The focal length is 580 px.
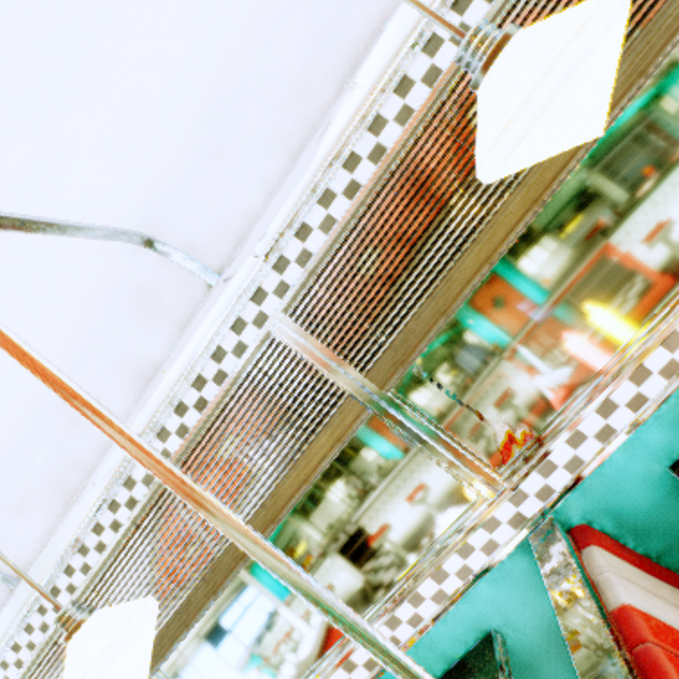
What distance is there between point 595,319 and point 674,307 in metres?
0.26

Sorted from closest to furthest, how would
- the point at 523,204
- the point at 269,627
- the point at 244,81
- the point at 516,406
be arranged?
the point at 244,81
the point at 523,204
the point at 516,406
the point at 269,627

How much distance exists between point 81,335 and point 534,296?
1.86 metres

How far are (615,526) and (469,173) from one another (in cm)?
154

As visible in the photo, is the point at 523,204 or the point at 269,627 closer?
the point at 523,204

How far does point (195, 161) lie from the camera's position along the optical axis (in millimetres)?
2231

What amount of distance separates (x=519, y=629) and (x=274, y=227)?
2041mm

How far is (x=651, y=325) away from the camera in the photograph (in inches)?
93.3

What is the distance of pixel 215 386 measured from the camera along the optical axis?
2.63 meters

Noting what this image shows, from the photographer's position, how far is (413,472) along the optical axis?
2577mm

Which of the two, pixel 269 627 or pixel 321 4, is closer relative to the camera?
pixel 321 4

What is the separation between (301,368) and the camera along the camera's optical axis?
254cm

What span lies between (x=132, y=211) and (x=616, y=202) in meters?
1.81

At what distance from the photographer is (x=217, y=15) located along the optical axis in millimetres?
1842

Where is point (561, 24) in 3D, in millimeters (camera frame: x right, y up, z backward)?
(418, 601, -1233)

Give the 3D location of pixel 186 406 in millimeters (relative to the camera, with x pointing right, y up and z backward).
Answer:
(-736, -324, -2659)

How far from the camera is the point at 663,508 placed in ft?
7.89

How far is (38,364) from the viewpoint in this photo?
3.33 ft

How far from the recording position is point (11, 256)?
1646mm

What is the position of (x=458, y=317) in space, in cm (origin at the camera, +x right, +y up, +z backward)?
(48, 8, -248)

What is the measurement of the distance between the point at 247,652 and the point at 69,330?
1.86 meters

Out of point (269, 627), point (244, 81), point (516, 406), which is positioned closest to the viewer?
point (244, 81)
